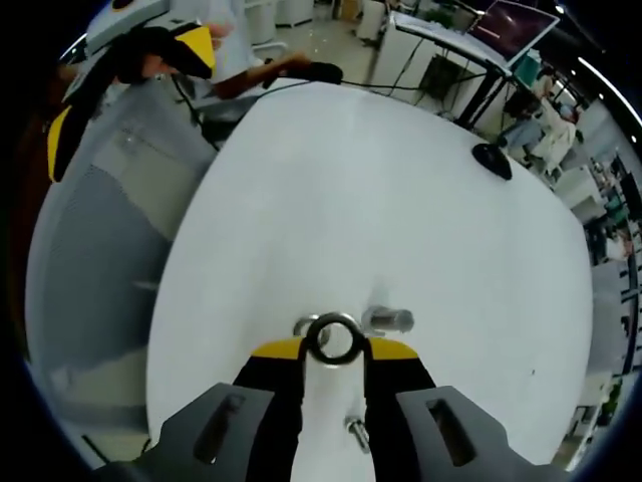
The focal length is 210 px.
> So which is further, the washer located at (335, 338) or the large bolt located at (385, 320)?
The washer, by depth.
> So which is further, the point at (411, 84) or the point at (426, 342)?
The point at (411, 84), by depth.
> So which is further, the point at (419, 138) or the point at (411, 261)?
The point at (419, 138), by depth.
